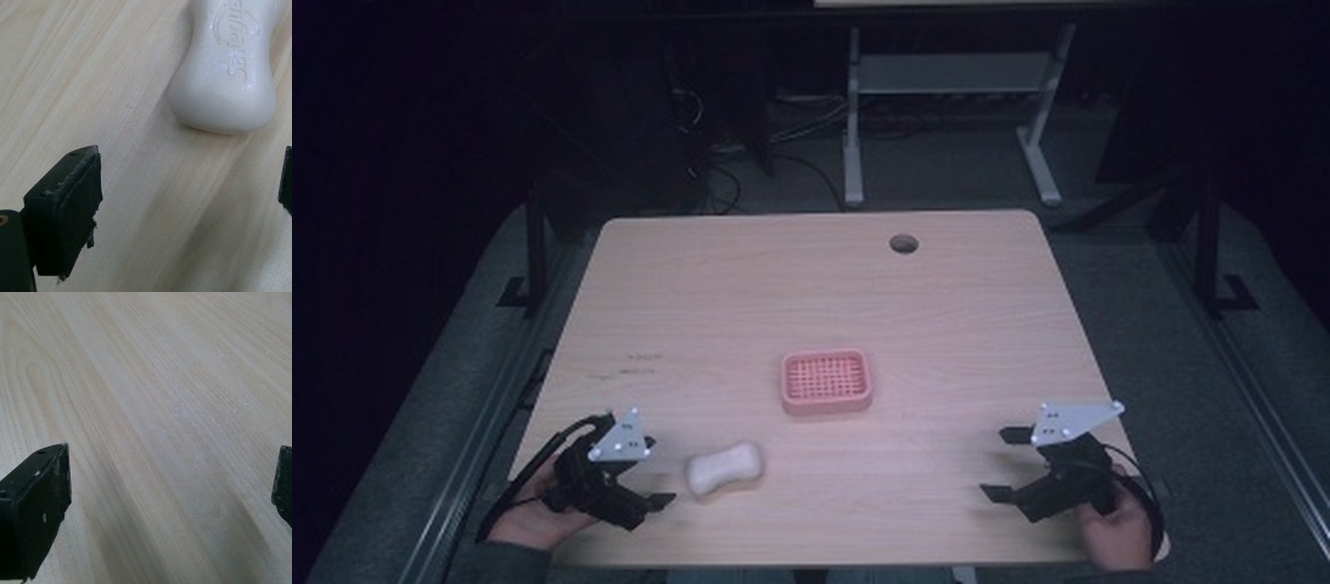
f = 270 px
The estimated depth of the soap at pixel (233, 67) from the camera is 116 mm.
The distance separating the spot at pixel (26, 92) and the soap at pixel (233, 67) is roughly 126 mm.
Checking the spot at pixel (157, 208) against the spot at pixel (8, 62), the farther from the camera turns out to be the spot at pixel (8, 62).
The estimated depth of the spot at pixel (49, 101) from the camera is 166 mm.
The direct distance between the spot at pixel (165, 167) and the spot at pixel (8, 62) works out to 125 mm.
